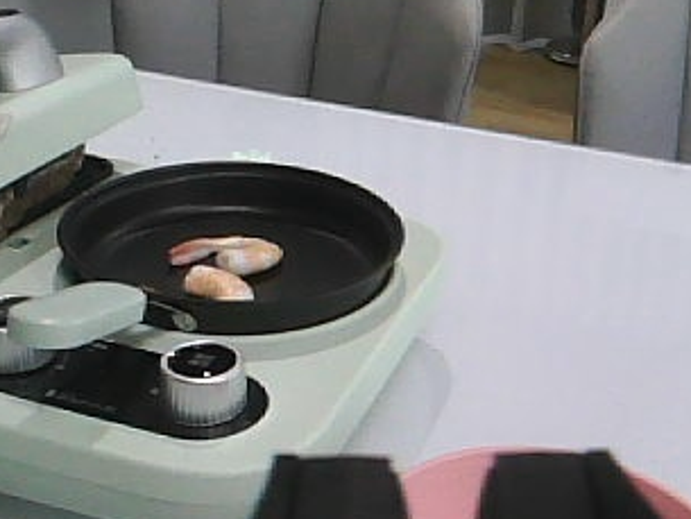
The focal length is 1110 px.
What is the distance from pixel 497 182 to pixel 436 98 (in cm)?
48.9

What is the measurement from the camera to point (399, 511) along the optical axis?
0.307 ft

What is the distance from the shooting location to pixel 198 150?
856mm

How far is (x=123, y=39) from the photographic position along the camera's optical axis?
4.648 feet

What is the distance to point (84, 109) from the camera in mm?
575

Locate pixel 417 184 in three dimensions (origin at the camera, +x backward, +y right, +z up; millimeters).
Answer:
(-816, 53, 55)

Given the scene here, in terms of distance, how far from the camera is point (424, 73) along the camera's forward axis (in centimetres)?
131.7

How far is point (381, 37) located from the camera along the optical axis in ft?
4.540

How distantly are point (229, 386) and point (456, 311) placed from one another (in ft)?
0.808

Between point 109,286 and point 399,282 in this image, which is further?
point 399,282

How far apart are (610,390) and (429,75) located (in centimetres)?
79.0

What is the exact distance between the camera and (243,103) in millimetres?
963

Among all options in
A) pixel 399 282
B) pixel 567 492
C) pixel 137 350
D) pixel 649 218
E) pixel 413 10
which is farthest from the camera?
pixel 413 10

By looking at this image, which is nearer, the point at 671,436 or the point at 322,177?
the point at 671,436

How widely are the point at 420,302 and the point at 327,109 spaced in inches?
17.72

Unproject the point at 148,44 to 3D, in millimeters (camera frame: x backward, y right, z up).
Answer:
(-1422, -247, 271)

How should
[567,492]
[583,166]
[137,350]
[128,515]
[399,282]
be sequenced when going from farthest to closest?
[583,166], [399,282], [137,350], [128,515], [567,492]

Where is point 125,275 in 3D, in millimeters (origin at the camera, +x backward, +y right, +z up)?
(-536, -103, -7)

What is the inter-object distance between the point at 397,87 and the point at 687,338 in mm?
792

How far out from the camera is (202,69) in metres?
1.462

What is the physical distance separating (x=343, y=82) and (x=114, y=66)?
850 mm

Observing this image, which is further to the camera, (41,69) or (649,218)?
(649,218)

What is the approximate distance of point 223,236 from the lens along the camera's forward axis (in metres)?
0.587
